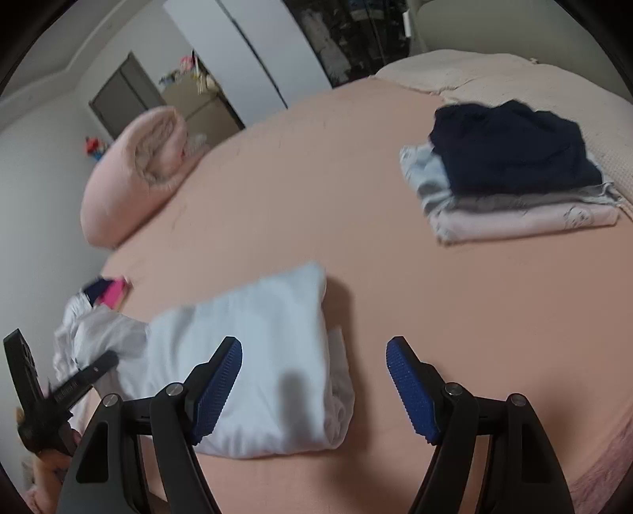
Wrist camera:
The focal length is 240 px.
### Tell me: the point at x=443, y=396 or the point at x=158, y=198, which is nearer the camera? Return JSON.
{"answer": "point at x=443, y=396"}

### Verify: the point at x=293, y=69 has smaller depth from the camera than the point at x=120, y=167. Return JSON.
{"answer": false}

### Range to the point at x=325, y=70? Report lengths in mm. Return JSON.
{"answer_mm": 1285}

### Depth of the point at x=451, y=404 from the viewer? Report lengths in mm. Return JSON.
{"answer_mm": 63}

